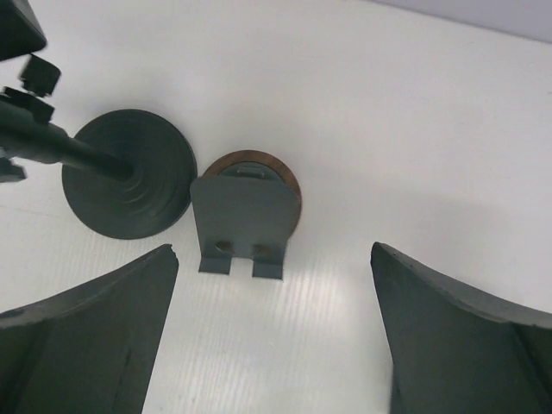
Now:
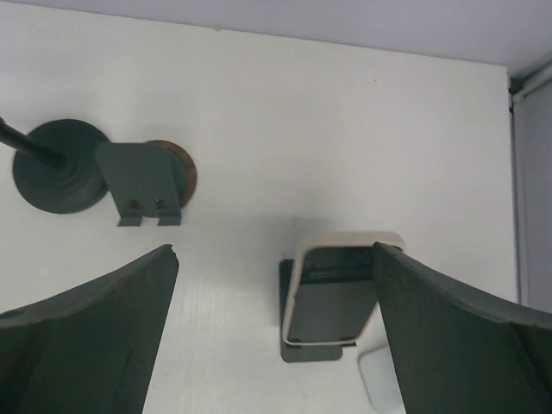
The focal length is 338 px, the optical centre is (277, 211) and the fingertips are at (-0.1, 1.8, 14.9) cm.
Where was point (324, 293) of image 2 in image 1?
out of view
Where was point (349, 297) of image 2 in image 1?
out of view
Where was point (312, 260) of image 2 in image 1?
out of view
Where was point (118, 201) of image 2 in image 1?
[204, 239]
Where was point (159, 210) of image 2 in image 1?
[256, 255]
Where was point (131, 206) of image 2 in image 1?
[218, 245]
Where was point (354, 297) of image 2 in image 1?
out of view
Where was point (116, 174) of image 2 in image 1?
[205, 210]
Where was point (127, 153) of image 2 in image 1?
[222, 187]
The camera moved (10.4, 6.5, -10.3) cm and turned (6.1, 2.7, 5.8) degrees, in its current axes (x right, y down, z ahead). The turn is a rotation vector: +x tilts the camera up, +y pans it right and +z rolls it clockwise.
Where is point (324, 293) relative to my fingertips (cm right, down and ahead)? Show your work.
In image 1: out of view, so can't triangulate
Estimated depth: about 25.6 cm
Right of the camera = (x - centre x) * depth / focal length = (324 - 277) * 25.6 / 338 = 3.6 cm
Down from the camera = (y - centre y) * depth / focal length = (293 - 211) * 25.6 / 338 = 6.2 cm
From the fingertips = (right, down, depth) - fingertips = (3.6, 6.2, 25.6) - (-0.1, 1.8, 14.9) = (3.7, 4.4, 10.7) cm
Between the fingers? no
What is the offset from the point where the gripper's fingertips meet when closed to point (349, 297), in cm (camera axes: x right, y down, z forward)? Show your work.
In image 1: out of view, so can't triangulate
Estimated depth: about 26.4 cm
Right of the camera = (x - centre x) * depth / focal length = (349 - 277) * 26.4 / 338 = 5.6 cm
Down from the camera = (y - centre y) * depth / focal length = (297 - 211) * 26.4 / 338 = 6.7 cm
From the fingertips = (right, down, depth) - fingertips = (5.6, 6.7, 26.4) - (-0.1, 1.8, 14.9) = (5.7, 4.9, 11.5) cm
Between the fingers? no
